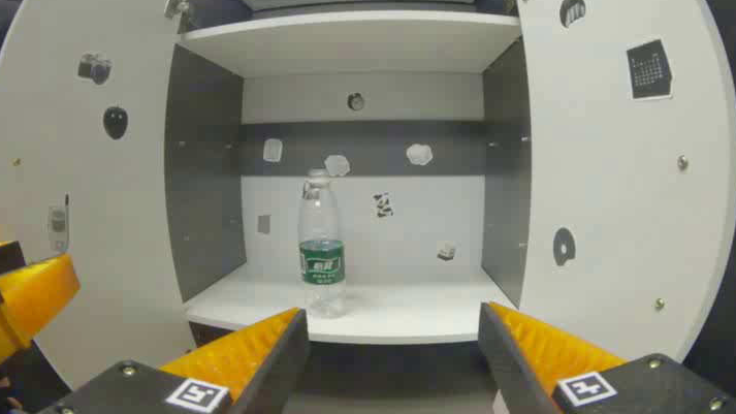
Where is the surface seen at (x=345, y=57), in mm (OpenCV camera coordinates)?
(-43, -296, 525)

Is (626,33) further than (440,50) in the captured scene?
No

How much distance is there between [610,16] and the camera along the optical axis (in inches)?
6.32

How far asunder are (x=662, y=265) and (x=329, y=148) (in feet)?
1.916

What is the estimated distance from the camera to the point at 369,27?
391mm

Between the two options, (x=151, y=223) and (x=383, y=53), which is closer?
(x=151, y=223)

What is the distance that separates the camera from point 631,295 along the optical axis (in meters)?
0.176

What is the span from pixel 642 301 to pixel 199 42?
618mm

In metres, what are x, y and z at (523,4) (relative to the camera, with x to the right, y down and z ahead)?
(0.196, -0.286, 0.309)

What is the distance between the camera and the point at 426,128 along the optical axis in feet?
2.037

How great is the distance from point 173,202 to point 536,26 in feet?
1.793

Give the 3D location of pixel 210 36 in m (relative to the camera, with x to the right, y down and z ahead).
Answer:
(-0.236, -0.271, 0.380)

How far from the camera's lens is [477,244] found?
642 mm

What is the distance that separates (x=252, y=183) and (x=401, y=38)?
1.404 ft

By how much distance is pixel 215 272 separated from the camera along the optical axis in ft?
1.784

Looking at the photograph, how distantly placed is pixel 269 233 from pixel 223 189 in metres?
0.146

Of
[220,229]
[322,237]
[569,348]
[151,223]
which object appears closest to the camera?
[569,348]

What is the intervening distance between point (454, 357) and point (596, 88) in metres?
0.639

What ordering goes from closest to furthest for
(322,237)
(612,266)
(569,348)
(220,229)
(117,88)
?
1. (569,348)
2. (612,266)
3. (117,88)
4. (322,237)
5. (220,229)

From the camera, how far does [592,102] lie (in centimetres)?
22.1

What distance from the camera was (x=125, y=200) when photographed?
0.991 feet

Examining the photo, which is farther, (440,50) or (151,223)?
(440,50)

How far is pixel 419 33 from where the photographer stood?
1.340 feet
